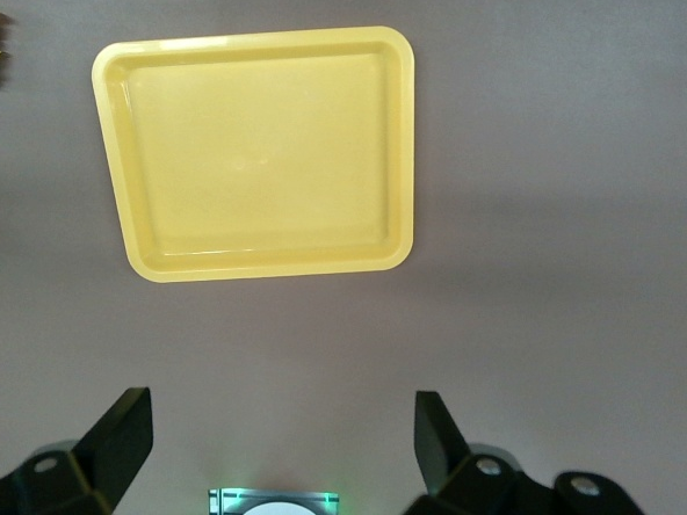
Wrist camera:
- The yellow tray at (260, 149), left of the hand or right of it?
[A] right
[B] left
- [B]
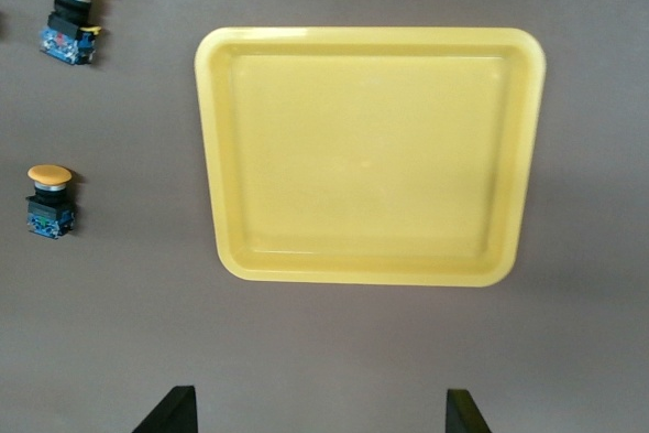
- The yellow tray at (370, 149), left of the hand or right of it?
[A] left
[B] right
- [B]
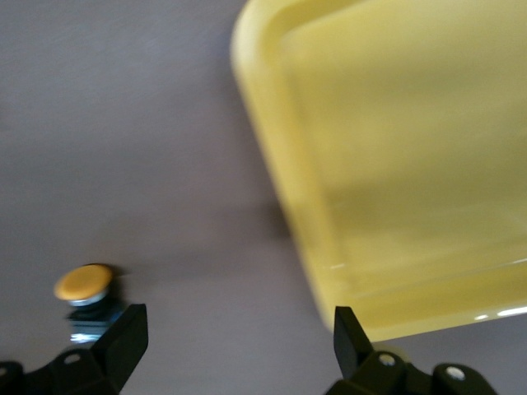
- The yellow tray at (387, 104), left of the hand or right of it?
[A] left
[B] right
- [B]
